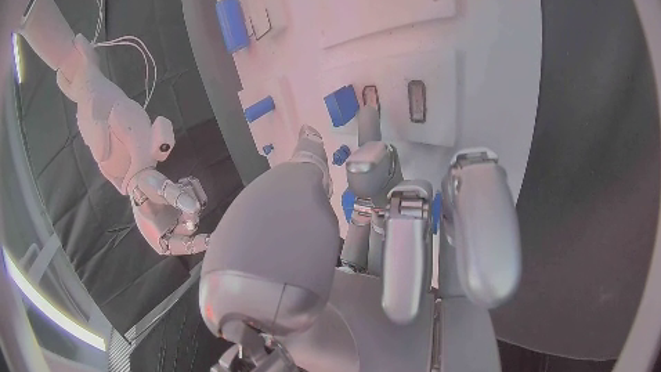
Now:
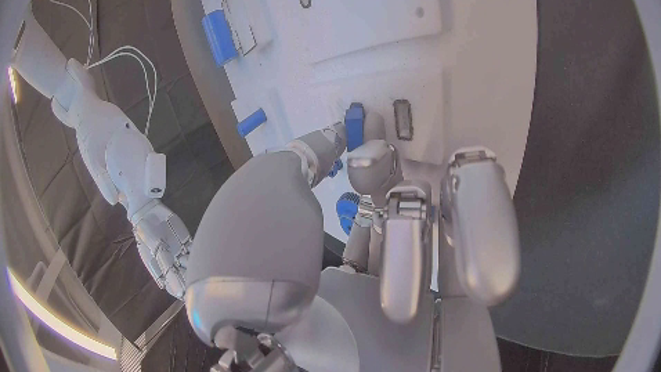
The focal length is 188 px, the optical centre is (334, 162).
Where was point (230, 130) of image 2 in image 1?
[234, 124]
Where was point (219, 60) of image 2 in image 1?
[229, 46]
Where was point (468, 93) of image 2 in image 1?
[479, 75]
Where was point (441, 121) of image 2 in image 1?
[454, 101]
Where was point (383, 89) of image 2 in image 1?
[398, 70]
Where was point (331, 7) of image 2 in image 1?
out of view
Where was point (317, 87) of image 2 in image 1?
[330, 72]
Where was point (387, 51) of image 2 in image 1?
[403, 35]
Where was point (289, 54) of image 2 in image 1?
[304, 39]
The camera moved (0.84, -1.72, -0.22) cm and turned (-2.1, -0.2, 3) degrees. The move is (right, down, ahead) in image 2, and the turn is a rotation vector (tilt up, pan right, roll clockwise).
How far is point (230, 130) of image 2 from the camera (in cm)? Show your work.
Match in image 1: (234, 124)
Lens distortion: too large to triangulate
Depth by eye: about 45.2 cm
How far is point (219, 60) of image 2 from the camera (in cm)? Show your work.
Match in image 1: (229, 46)
Lens distortion: too large to triangulate
Depth by eye: about 20.9 cm
